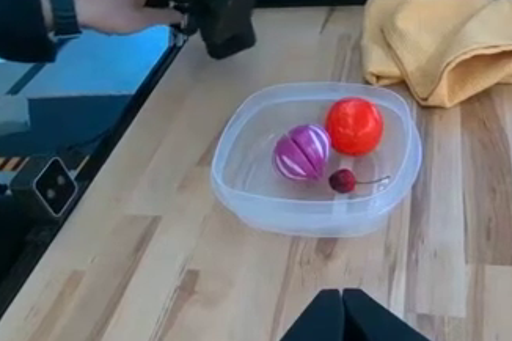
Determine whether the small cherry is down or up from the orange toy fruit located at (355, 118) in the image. down
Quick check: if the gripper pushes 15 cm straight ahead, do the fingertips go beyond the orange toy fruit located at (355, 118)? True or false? false
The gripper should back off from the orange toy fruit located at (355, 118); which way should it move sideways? left
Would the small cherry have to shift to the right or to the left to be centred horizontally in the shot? left
